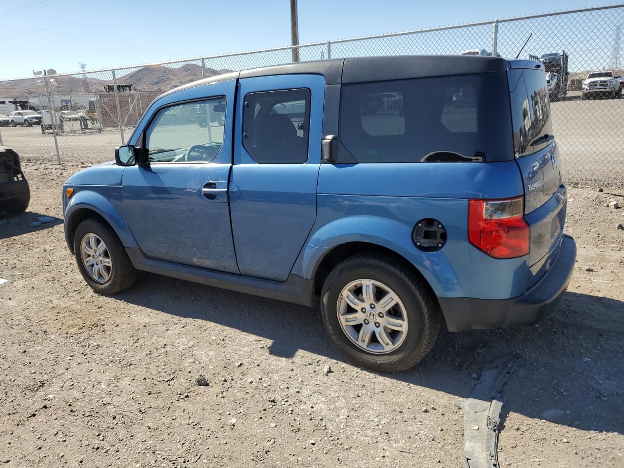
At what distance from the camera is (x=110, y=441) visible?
2.74m

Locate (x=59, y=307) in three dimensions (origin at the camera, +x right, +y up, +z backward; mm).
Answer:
(-2444, -715, -4641)

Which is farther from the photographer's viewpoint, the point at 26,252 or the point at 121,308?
the point at 26,252

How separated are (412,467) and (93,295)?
3.74 meters

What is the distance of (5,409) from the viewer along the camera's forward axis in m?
3.07

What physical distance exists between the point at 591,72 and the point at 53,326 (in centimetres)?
771

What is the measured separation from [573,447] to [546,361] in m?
0.84

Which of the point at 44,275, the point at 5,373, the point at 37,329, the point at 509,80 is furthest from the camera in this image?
the point at 44,275

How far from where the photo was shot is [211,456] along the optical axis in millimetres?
2590

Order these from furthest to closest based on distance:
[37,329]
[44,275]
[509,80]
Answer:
[44,275]
[37,329]
[509,80]

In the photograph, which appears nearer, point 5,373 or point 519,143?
point 519,143

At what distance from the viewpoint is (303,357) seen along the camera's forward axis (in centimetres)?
355

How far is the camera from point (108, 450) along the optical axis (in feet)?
8.74

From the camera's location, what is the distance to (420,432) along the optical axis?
2.71 meters

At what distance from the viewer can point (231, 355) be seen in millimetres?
3627

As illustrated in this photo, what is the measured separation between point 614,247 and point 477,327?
3.47 meters

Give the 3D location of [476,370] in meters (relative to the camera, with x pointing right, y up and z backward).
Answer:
(1.12, -0.93, -3.26)

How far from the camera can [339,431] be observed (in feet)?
9.02

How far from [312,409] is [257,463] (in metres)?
0.53

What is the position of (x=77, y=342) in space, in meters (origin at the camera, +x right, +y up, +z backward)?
(-1.91, -0.89, -3.91)

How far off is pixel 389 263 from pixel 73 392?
2.28 m

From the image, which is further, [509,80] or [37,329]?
[37,329]

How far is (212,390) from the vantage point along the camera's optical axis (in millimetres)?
3189
